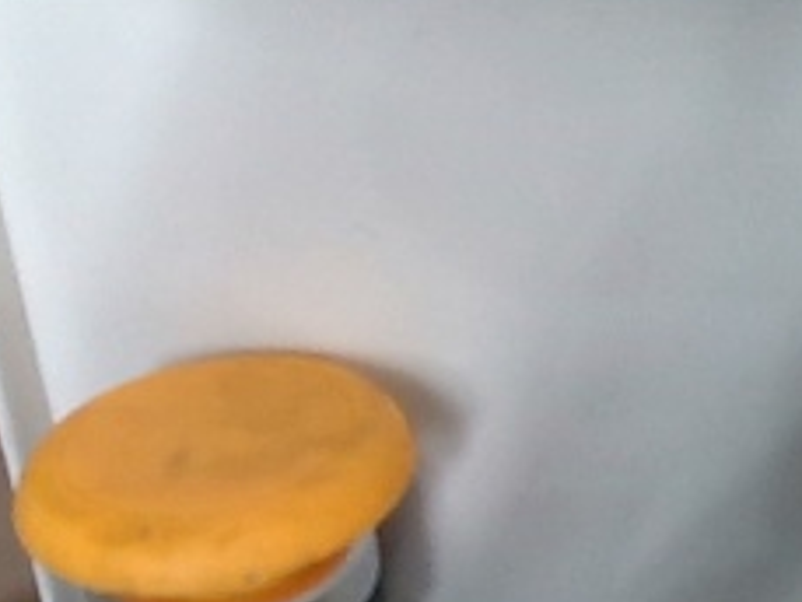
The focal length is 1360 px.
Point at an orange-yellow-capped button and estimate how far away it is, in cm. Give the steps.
Location: (211, 477)
Opposite edges: (16, 524), (412, 436)
Size in pixels = sqrt((412 - 16)**2 + (524 - 436)**2) = 406 px
True size ~ 4.0 cm
Distance = focal length * true size / size in pixels = 1360 * 4.0 / 406 = 13.4 cm
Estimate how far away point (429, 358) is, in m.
0.151
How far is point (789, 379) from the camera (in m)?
0.143
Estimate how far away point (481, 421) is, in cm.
15.3
